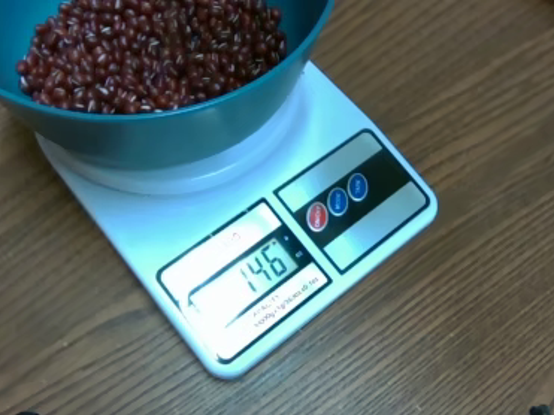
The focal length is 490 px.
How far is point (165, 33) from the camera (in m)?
0.242
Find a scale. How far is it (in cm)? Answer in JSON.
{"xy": [251, 230], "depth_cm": 24.3}
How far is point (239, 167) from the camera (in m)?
0.241
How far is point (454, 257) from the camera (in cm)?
26.8
